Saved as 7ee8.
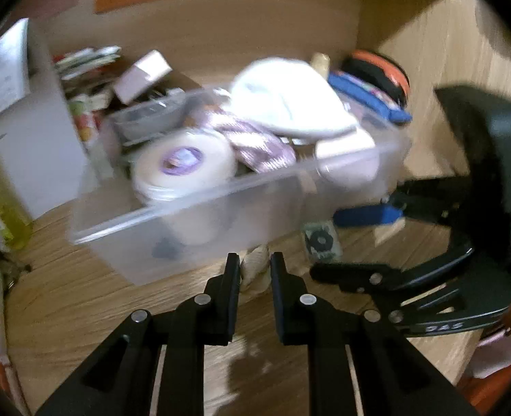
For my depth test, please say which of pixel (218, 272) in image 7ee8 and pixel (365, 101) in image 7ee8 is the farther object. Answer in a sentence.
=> It's pixel (365, 101) in image 7ee8.
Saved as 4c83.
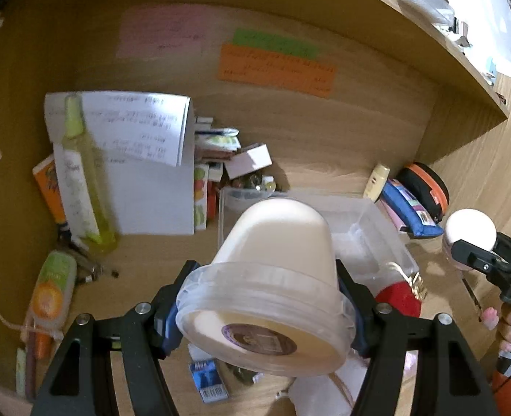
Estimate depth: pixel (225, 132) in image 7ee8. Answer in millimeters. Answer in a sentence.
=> It's 138 mm away.
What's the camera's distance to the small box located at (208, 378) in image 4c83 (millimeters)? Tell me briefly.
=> Around 171 mm.
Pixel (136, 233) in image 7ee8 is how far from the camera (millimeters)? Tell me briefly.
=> 91 mm, roughly.
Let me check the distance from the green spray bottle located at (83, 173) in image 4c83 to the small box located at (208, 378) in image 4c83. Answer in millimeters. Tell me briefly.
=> 255 mm
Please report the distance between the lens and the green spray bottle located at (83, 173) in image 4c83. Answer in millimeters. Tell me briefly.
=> About 197 mm.
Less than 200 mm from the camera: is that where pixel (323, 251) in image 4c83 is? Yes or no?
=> yes
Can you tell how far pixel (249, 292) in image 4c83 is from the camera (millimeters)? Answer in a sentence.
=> It's 62 mm away.
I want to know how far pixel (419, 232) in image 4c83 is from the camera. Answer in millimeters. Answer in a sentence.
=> It's 366 mm away.
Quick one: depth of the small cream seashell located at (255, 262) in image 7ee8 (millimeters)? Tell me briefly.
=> Roughly 127 mm.
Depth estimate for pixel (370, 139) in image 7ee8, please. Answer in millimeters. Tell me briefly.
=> Estimated at 166 mm.
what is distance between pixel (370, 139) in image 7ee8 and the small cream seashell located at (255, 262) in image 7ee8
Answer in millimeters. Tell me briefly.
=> approx 149 mm
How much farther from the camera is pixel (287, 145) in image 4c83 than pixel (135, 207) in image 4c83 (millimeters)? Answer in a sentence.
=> Depth difference is 130 mm.
